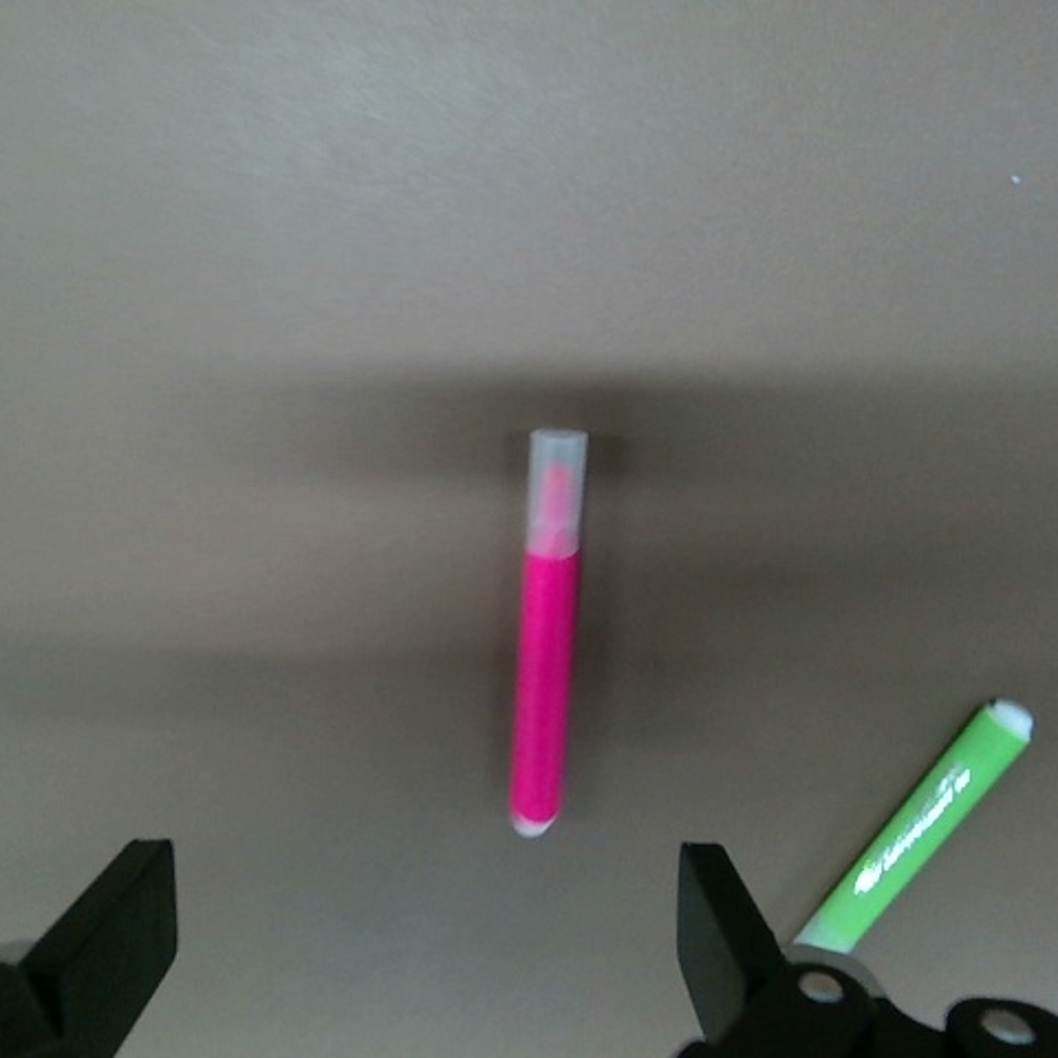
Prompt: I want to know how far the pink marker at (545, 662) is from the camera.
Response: 26.1 centimetres

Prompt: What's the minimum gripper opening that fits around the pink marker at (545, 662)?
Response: 1.7 centimetres

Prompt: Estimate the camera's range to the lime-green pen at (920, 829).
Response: 27.1 centimetres

